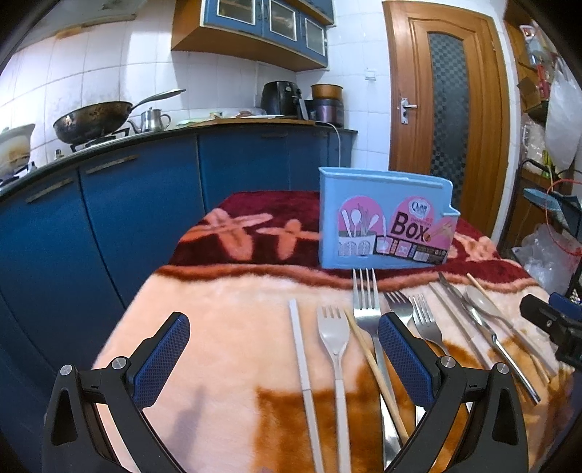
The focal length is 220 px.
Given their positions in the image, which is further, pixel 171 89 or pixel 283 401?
pixel 171 89

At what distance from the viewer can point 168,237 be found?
2.085 feet

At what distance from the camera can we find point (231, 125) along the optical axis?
68.1 centimetres

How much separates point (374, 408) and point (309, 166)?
1.155m

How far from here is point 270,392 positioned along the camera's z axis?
129mm

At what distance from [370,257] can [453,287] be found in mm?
111

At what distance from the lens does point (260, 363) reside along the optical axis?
0.150 m

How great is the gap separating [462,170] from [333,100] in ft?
3.166

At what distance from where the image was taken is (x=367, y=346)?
15.8 cm

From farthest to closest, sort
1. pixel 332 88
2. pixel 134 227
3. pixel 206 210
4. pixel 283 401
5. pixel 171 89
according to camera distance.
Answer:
pixel 332 88
pixel 171 89
pixel 206 210
pixel 134 227
pixel 283 401

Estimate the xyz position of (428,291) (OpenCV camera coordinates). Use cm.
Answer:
(15.6, 4.7, 20.8)

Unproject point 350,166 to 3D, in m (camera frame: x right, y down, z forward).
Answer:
(0.482, -0.619, 1.553)

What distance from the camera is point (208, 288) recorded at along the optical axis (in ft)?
0.734

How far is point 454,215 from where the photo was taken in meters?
0.224

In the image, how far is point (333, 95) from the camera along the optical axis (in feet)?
4.041

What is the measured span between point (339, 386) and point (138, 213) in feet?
2.094

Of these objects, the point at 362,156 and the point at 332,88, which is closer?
the point at 332,88

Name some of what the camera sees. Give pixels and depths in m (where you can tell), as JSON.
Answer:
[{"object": "white fork", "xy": [334, 338], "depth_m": 0.161}, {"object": "wok", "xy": [95, 120]}, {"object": "light blue utensil box", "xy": [386, 222], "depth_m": 0.229}, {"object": "wooden chopstick", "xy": [380, 377], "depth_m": 0.131}, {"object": "white chopstick", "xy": [302, 360], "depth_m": 0.150}, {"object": "wooden door", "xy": [447, 109], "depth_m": 0.919}]
